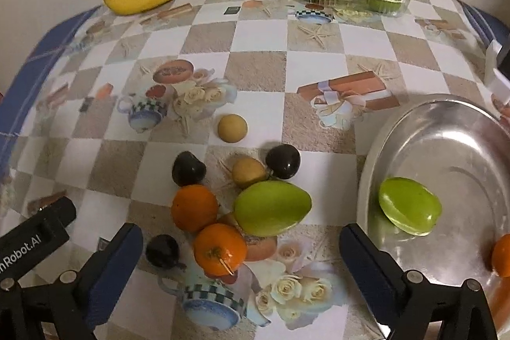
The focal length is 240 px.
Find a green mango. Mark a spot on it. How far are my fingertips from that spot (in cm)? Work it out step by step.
Where the fingertips would meet: pixel (241, 224), depth ≈ 12.9 cm
Green mango: pixel (270, 207), depth ≈ 15.7 cm
Forward = object depth - fingertip depth = 15.7 - 12.9 = 2.8 cm
Right of the fingertips ≈ 1.9 cm
Down from the fingertips ≈ -0.3 cm
Straight-line distance = √(forward² + right² + down²) = √(2.8² + 1.9² + (-0.3)²) = 3.4 cm
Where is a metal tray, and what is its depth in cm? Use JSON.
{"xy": [444, 143], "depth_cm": 17.5}
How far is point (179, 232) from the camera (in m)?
0.193
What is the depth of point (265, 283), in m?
0.165
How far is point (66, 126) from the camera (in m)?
0.278
